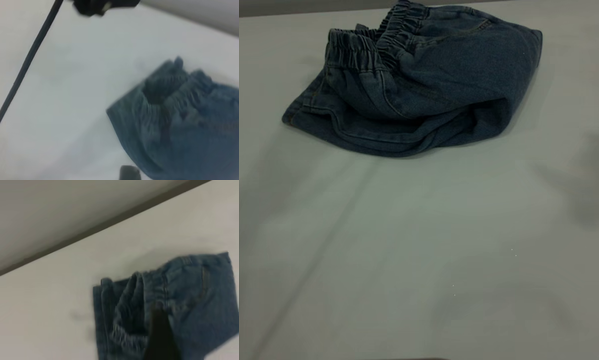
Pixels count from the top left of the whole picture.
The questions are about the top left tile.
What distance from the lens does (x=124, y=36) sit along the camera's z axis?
0.786 meters

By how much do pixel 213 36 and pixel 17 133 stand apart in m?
0.515

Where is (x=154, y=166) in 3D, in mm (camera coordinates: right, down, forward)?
(68, 149, 603)

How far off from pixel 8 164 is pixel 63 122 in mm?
165

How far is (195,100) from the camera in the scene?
0.616m

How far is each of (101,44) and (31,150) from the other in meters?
0.314

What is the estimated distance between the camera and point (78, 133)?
2.310ft

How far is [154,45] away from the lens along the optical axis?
2.459 ft

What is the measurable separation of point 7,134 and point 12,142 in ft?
0.088

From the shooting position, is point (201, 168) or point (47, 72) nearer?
point (201, 168)

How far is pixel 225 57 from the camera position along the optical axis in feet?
2.285

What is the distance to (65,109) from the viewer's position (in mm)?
741

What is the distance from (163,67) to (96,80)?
0.522 feet

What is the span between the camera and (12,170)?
0.714m

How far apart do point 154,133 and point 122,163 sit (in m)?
0.099

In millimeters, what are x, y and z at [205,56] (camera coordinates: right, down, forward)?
(189, -73, 708)

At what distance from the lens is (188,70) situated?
0.709m

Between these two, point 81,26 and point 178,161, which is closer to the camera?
point 178,161

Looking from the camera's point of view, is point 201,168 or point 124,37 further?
point 124,37

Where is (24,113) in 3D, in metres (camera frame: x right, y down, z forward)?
(-0.238, 0.059, 0.770)

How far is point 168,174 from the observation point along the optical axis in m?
0.588
